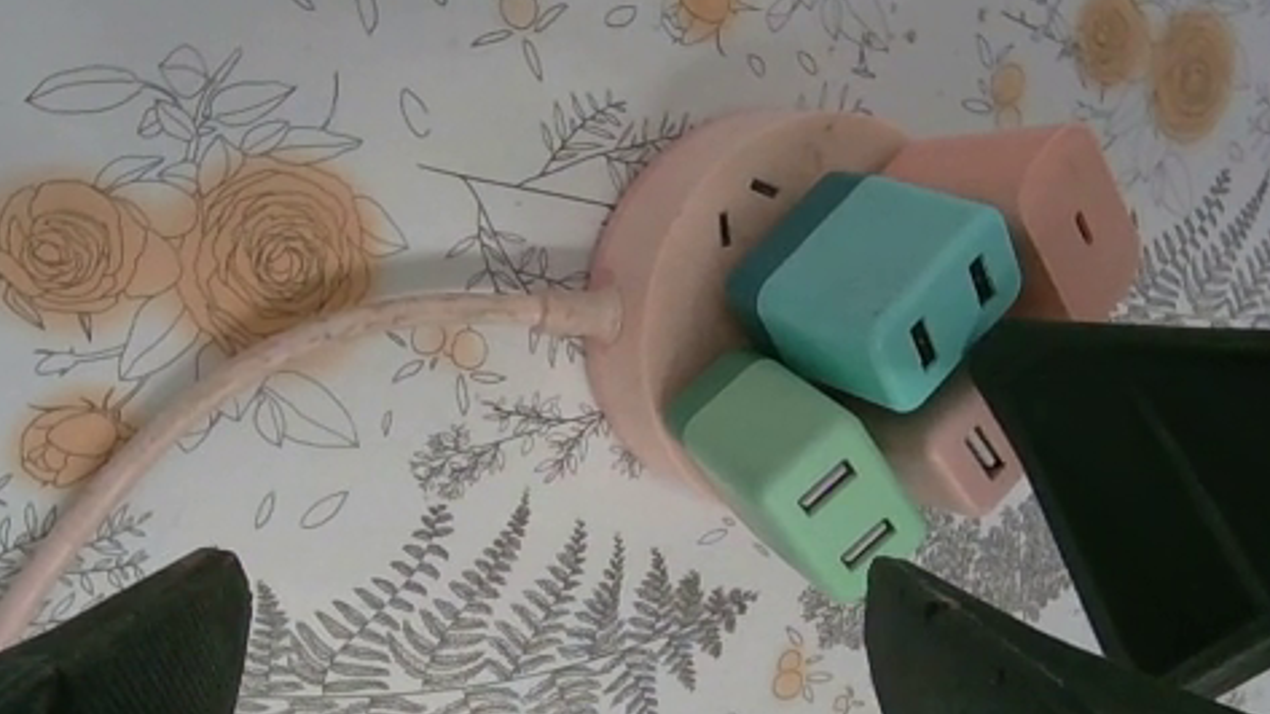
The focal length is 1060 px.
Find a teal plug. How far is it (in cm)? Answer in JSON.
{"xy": [879, 280], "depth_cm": 21.3}
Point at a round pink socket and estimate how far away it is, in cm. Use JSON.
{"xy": [723, 186], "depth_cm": 24.0}
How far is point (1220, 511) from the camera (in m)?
0.165
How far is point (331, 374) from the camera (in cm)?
23.6
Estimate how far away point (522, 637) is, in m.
0.275
